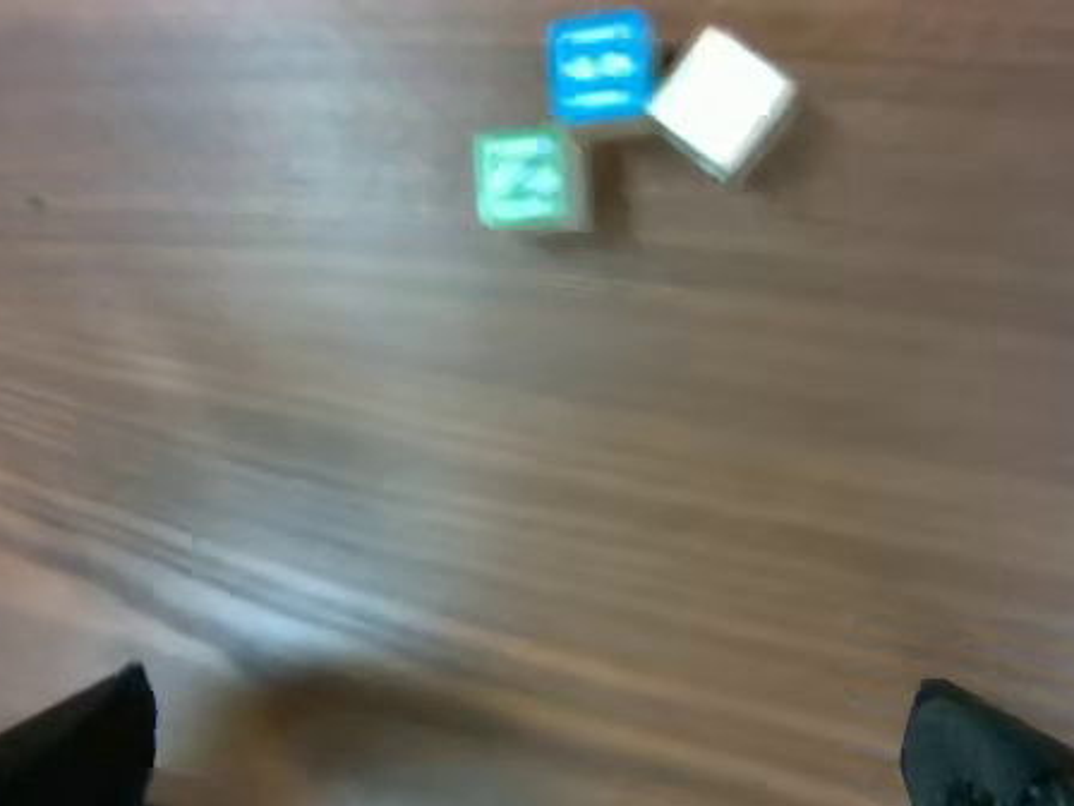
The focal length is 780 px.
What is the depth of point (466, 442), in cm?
30.1
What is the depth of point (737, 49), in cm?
22.7
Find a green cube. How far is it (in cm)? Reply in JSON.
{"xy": [531, 181], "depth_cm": 25.0}
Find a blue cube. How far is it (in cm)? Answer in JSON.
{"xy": [600, 68], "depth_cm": 23.9}
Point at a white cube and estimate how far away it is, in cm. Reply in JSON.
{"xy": [722, 101], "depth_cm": 23.0}
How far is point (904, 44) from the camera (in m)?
0.240
